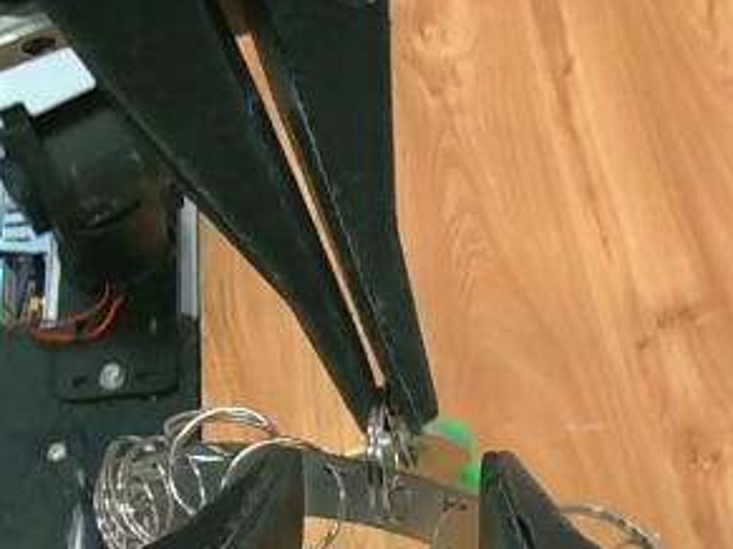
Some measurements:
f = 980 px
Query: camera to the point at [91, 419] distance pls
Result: 54.9 cm
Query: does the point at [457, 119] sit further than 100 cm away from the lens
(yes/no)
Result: No
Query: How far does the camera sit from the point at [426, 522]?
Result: 16.9 cm
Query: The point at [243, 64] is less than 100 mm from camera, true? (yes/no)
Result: No
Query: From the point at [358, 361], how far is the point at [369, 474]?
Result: 2.1 cm
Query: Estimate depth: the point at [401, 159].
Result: 65.2 cm
